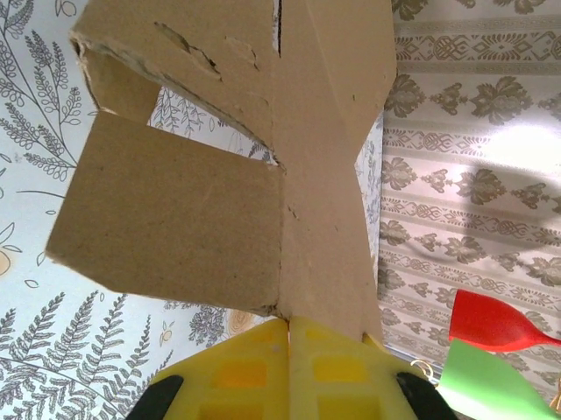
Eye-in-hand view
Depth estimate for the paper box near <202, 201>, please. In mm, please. The z-distance from the camera to the paper box near <202, 201> is 79mm.
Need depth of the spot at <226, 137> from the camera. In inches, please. The depth of the spot at <226, 137> is 9.8in.
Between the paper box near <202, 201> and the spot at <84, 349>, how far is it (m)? The spot at <84, 349> and the paper box near <202, 201> are 0.164m apart.
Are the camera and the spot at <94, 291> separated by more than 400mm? No.
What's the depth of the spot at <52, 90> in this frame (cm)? From where the picture was taken, the spot at <52, 90> is about 14.8cm away.
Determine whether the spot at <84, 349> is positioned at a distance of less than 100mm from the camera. No.
